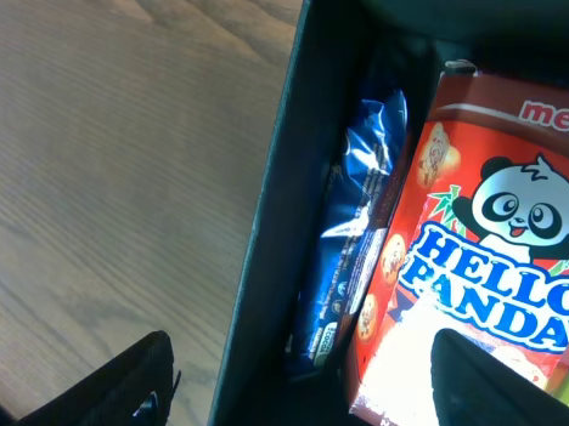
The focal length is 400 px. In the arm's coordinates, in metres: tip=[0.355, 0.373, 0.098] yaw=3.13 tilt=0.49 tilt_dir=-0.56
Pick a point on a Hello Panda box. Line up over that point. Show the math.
Hello Panda box: pixel (531, 211)
Spot straight below the gripper: (372, 273)
Gap right in the picture: about 0.052 m
Gap up in the picture: about 0.032 m
Picture right, in the arm's axes = (cos(yaw), sin(yaw)) = (cos(3.13), sin(3.13)) = (-1.000, 0.012)
Picture up, in the arm's axes = (-sin(yaw), cos(yaw)) = (-0.012, -1.000)
Move = gap right * picture right + gap up * picture up = 0.052 * (-1.000, 0.012) + 0.032 * (-0.012, -1.000) = (-0.052, -0.031) m
Goal = tip + move = (0.355, 0.373) + (-0.052, -0.031) = (0.303, 0.342) m
Distance to move = sqrt((-0.052)^2 + (-0.031)^2) = 0.061 m
Lined up already (within 0.02 m)? 0.061 >= 0.02, so no
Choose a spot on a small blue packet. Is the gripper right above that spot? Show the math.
Small blue packet: pixel (364, 174)
Spot straight below the gripper: (372, 273)
Gap right in the picture: about -0.006 m
Gap up in the picture: about 0.040 m
Picture right, in the arm's axes = (cos(yaw), sin(yaw)) = (cos(3.13), sin(3.13)) = (-1.000, 0.012)
Picture up, in the arm's axes = (-sin(yaw), cos(yaw)) = (-0.012, -1.000)
Move = gap right * picture right + gap up * picture up = -0.006 * (-1.000, 0.012) + 0.040 * (-0.012, -1.000) = (0.006, -0.040) m
Goal = tip + move = (0.355, 0.373) + (0.006, -0.040) = (0.361, 0.333) m
Distance to move = sqrt(0.006^2 + (-0.040)^2) = 0.040 m
Lined up (within 0.02 m)? 0.040 >= 0.02, so no
